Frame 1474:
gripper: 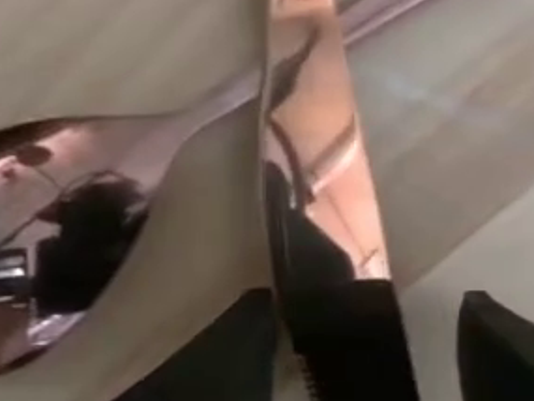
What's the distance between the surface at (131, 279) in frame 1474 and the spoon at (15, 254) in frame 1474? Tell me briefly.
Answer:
Around 16mm.
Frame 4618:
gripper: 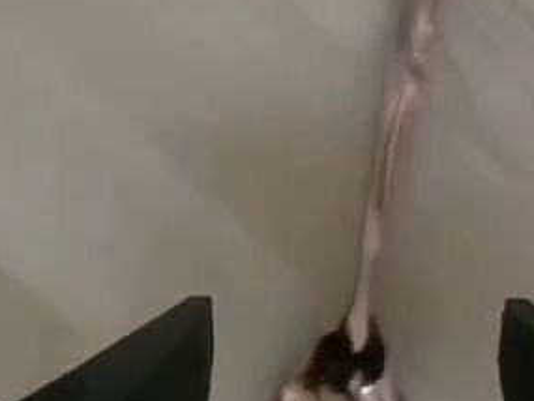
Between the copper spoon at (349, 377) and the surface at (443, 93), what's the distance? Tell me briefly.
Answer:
I get 74mm.
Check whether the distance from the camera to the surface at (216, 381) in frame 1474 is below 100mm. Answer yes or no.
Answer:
yes
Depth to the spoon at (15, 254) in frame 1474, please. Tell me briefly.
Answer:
Looks like 85mm.
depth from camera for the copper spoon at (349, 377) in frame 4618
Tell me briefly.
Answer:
152mm, roughly.
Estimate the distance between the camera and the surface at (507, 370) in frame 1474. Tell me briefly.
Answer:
Roughly 76mm from the viewpoint.
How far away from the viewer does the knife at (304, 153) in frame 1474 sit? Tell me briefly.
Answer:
The depth is 85mm.
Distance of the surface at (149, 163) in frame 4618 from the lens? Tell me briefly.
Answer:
Close to 152mm.
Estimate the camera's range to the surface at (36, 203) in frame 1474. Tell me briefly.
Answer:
Roughly 85mm.
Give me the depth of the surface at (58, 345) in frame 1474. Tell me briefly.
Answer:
The camera is 88mm from the surface at (58, 345) in frame 1474.
